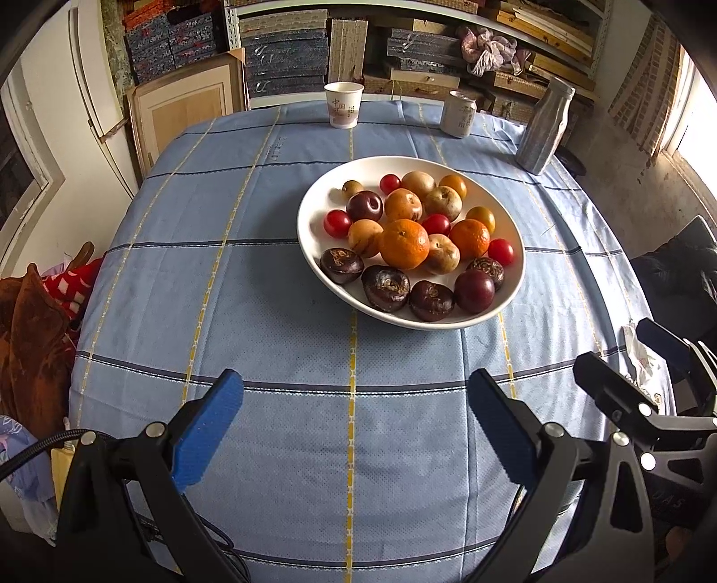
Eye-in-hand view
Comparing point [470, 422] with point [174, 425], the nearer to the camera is point [174, 425].
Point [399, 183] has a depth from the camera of 32.6cm.
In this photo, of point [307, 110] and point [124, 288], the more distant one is point [307, 110].
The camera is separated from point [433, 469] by 19.2cm.
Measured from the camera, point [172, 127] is 92.3cm away.
